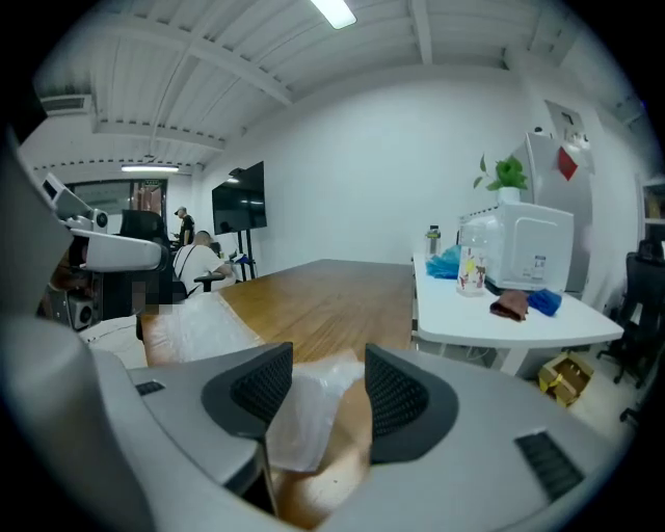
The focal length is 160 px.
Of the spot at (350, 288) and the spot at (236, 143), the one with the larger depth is the spot at (236, 143).
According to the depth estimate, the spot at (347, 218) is 1.4 meters from the camera.
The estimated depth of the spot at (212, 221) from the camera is 2.7 meters.
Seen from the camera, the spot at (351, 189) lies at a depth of 1.3 meters.
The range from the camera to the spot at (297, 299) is 0.4 meters.
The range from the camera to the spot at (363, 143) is 1.2 meters.
